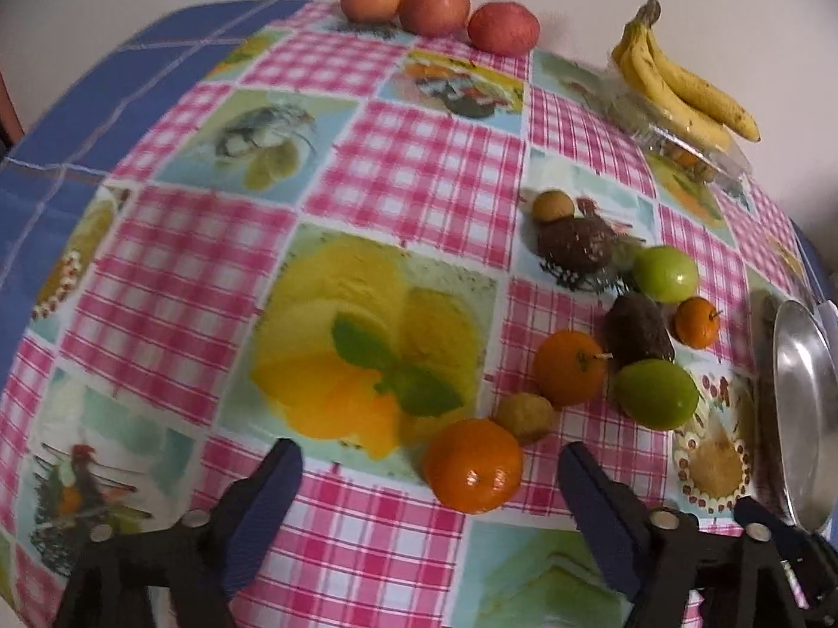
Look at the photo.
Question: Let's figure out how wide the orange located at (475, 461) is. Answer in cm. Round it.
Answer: Looks like 4 cm.

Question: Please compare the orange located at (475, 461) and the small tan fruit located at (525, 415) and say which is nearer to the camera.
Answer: Closer: the orange

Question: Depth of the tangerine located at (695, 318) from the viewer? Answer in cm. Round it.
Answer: Roughly 19 cm from the viewpoint.

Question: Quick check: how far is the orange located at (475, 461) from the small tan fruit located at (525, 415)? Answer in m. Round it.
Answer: roughly 0.04 m

